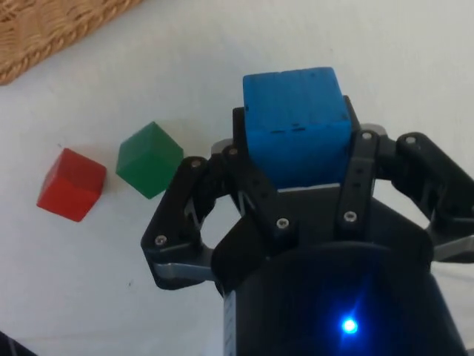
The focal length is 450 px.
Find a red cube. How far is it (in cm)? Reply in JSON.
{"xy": [71, 189], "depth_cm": 46.3}
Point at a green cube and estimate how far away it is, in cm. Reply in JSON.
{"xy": [150, 157], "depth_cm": 44.6}
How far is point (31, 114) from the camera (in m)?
0.459
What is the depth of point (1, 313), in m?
0.668
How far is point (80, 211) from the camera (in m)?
0.485
